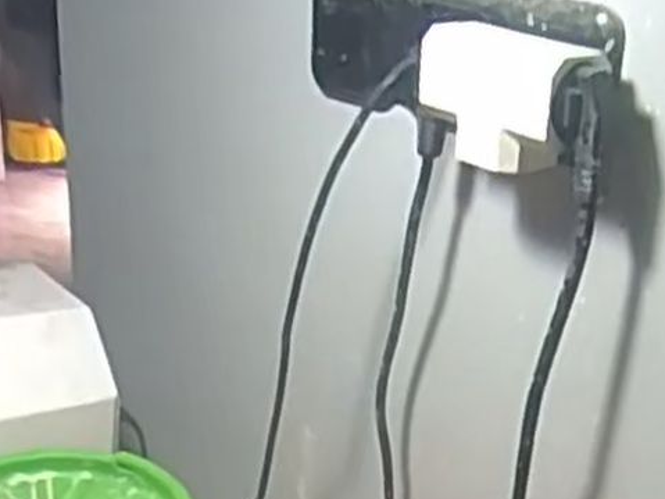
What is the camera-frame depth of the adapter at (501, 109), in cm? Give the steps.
Opposite edges: (417, 64), (607, 64)
Actual size across the line of sight ≈ 9.5 cm
Apparent size = 607 - 417 = 190 px
Focal length ≈ 1090 px
Distance = focal length × actual size / apparent size = 1090 × 9.5 / 190 = 54.5 cm
